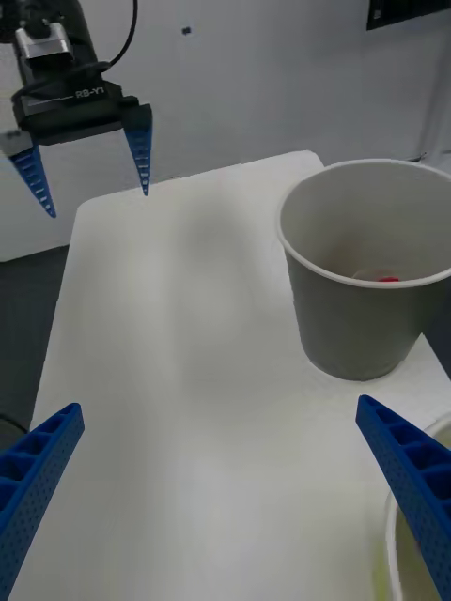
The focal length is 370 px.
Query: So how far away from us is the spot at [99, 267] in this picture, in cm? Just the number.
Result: 75.9
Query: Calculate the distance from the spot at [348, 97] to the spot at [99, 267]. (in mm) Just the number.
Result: 1534
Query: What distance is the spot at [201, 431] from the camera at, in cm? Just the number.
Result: 50.7
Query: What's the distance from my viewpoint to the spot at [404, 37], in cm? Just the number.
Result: 154.3
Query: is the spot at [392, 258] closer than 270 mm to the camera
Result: No.
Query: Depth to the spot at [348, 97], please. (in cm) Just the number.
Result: 169.4
